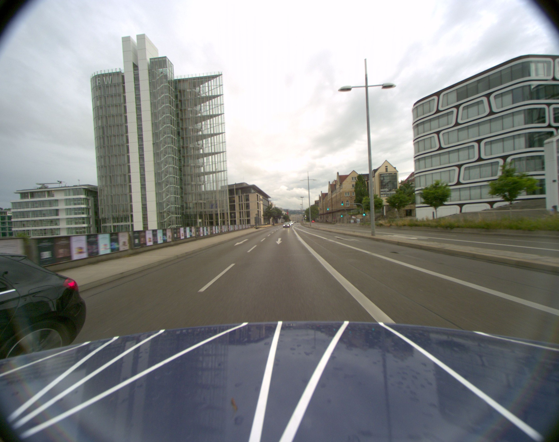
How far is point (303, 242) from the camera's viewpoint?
15.8 m

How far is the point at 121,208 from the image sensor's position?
7268cm

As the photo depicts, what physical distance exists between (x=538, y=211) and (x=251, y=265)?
38.1m

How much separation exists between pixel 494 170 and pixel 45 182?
13643 centimetres

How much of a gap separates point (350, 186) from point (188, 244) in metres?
72.4

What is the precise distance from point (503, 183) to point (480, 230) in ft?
14.6

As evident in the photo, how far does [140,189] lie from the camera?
7209cm

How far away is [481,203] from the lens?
33523mm

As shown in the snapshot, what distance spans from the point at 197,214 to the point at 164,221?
1165 centimetres

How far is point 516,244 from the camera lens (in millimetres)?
11777

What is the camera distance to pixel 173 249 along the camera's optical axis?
1256 centimetres

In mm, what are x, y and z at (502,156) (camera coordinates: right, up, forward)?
(35299, 10668, 31261)

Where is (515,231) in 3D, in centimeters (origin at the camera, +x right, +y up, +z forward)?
(1889, -63, 1581)

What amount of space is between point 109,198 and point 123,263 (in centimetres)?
8718

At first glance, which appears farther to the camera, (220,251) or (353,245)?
(353,245)

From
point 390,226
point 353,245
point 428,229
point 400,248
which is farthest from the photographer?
point 390,226

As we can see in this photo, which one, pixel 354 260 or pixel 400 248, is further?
pixel 400 248

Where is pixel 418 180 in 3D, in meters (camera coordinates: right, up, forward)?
(28.90, 8.87, 41.14)

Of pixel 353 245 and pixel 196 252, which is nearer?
pixel 196 252

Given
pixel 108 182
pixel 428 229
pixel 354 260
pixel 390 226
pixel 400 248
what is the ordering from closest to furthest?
pixel 354 260 → pixel 400 248 → pixel 428 229 → pixel 390 226 → pixel 108 182

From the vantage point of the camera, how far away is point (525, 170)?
29897 mm

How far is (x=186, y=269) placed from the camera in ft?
24.6

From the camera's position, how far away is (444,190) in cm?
2540
